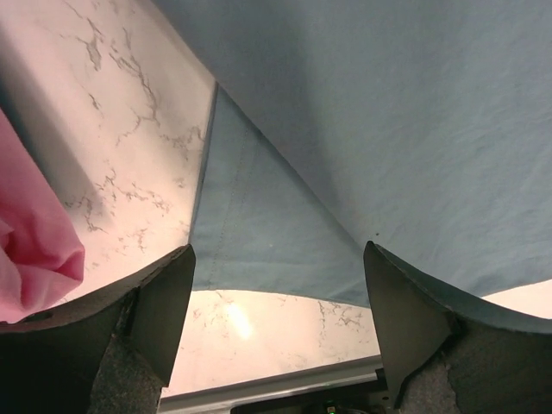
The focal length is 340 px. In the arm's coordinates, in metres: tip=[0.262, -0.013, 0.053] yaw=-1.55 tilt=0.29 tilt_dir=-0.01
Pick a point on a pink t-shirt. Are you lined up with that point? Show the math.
Pink t-shirt: pixel (40, 247)
Spot straight below the gripper: (277, 196)
Gap right in the image ≈ -0.108 m
Gap up in the image ≈ -0.001 m
Image right, in the arm's axes = (cos(yaw), sin(yaw)) = (cos(-1.55), sin(-1.55)) = (0.021, -1.000)
Image up, in the arm's axes = (-sin(yaw), cos(yaw)) = (1.000, 0.021)
Move = gap right × image right + gap up × image up = -0.108 × (0.021, -1.000) + (-0.001) × (1.000, 0.021) = (-0.003, 0.108) m
Target = tip + move = (0.262, -0.013) + (-0.003, 0.108) = (0.259, 0.095) m
Distance to move = √((-0.003)² + 0.108²) = 0.108 m
Lined up (within 0.02 m)? 0.108 ≥ 0.02, so no
